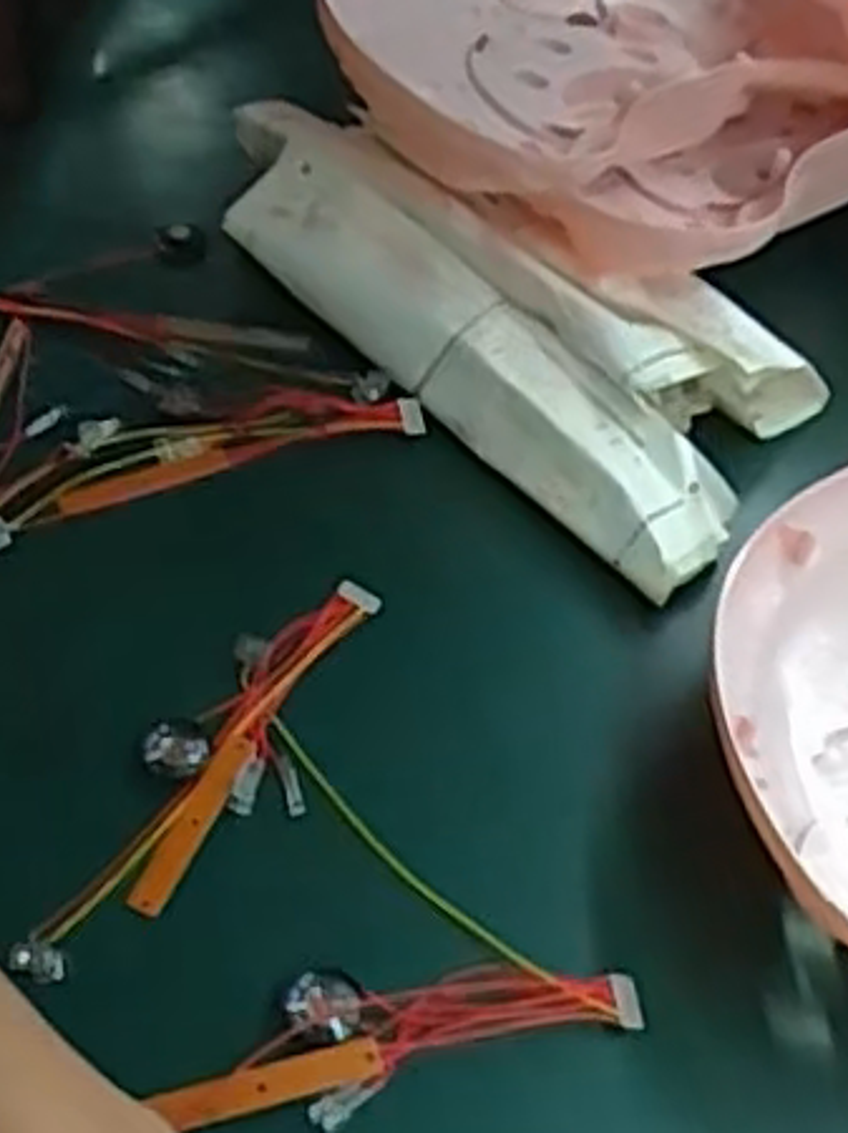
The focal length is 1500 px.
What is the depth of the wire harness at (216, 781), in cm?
57.3
